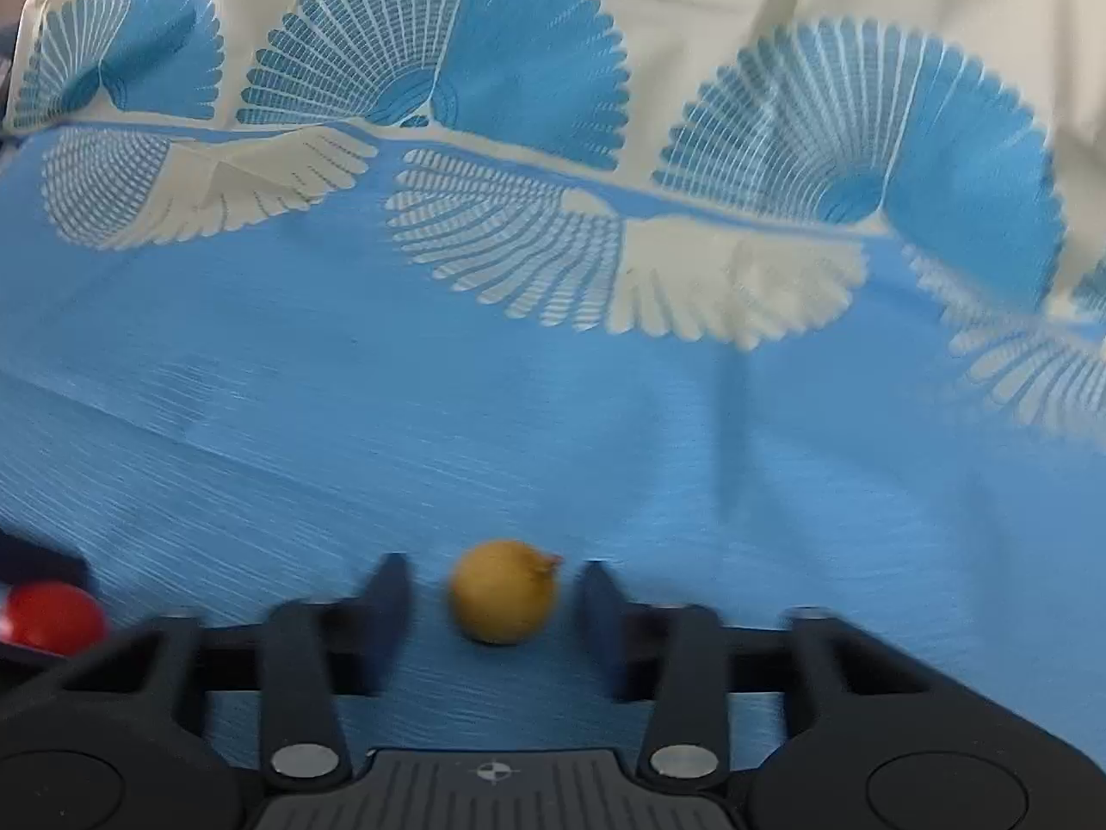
- Estimate the small yellow fruit at (503, 591)'s real width, not how big it looks in the image. In cm, please.
- about 2.6 cm
